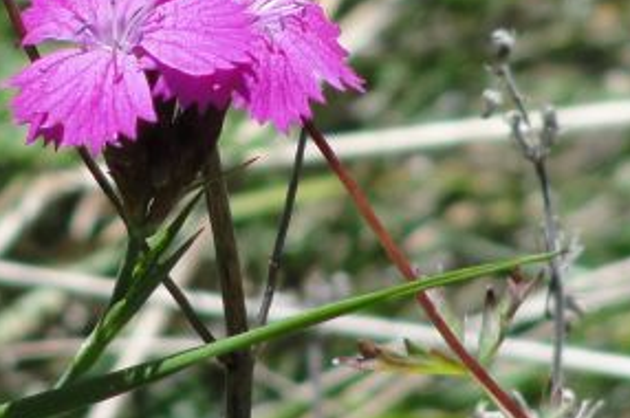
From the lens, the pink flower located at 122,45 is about 9.1 in away.
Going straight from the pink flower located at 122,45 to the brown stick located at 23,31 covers 0.4 in.
